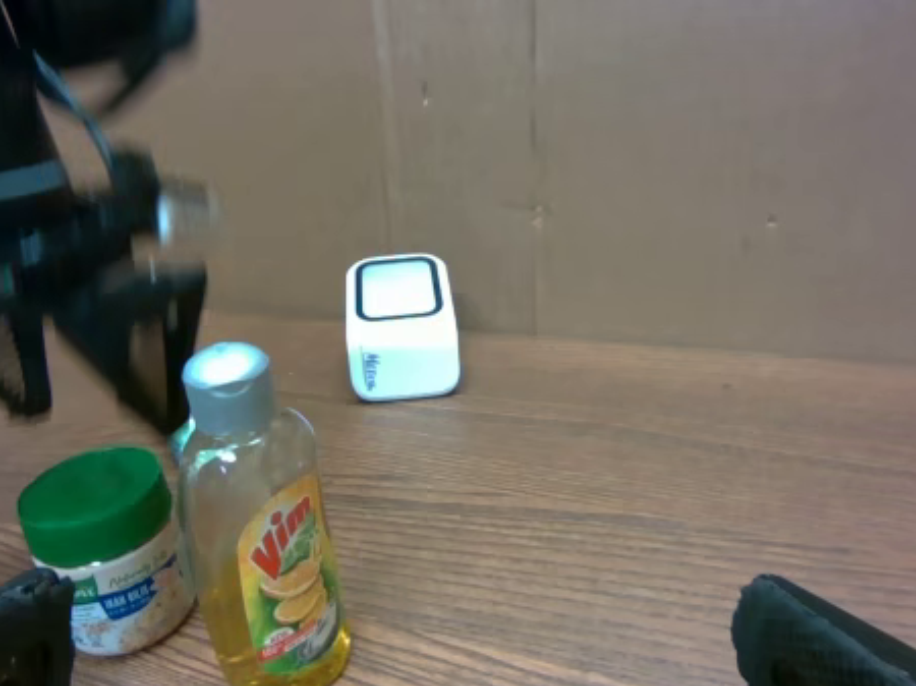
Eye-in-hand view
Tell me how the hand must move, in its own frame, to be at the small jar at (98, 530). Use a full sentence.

In the end effector's own frame, reaching the small jar at (98, 530) takes a move of 145 millimeters left, 118 millimeters down and 163 millimeters forward.

